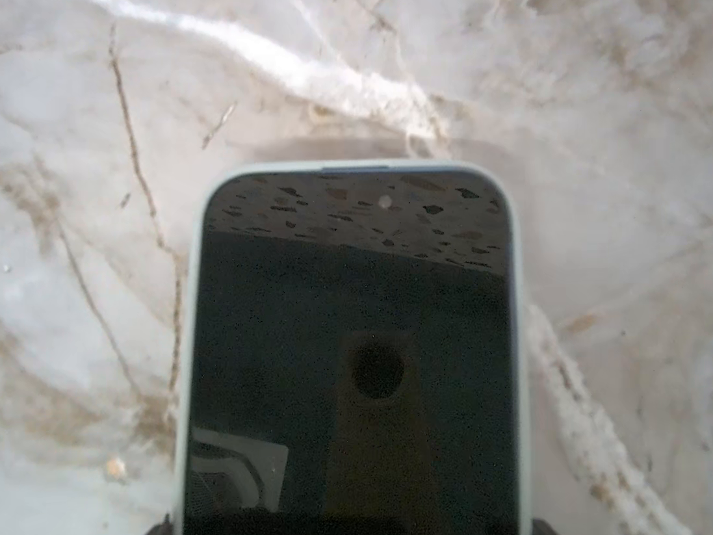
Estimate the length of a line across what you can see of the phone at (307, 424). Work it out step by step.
Real span ~ 7.3 cm
Edge pixels: (179, 425), (527, 423)
Span in the image = sqrt((527 - 179)**2 + (425 - 423)**2) = 348 px
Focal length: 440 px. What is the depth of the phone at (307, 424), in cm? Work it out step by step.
Depth = focal length * real span / span in the image = 440 * 7.3 / 348 = 9.2 cm
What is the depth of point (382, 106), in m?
0.118
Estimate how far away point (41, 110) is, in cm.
12.6
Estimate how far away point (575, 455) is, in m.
0.101
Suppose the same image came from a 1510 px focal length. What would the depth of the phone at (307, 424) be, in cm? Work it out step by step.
Depth = focal length * real span / span in the image = 1510 * 7.3 / 348 = 31.7 cm
